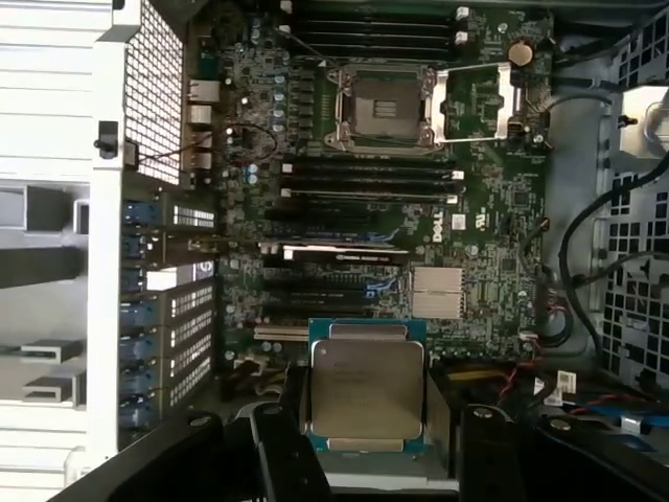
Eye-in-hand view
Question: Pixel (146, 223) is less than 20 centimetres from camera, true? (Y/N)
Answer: N

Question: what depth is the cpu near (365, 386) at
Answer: Seen from the camera, the cpu near (365, 386) lies at a depth of 15.8 centimetres.

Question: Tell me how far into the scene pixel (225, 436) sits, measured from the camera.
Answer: Relative to the camera, pixel (225, 436) sits at a depth of 10.5 centimetres.

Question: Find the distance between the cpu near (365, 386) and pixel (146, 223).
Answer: The distance separating the cpu near (365, 386) and pixel (146, 223) is roughly 16.9 centimetres.

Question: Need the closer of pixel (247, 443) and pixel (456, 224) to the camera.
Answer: Of pixel (247, 443) and pixel (456, 224), the shallower in depth is pixel (247, 443).

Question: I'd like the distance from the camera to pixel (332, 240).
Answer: The range from the camera to pixel (332, 240) is 36.4 centimetres.

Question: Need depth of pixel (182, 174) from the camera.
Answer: The z-distance from the camera to pixel (182, 174) is 32.7 centimetres.

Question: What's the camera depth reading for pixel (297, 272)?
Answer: Pixel (297, 272) sits 36.4 centimetres from the camera.

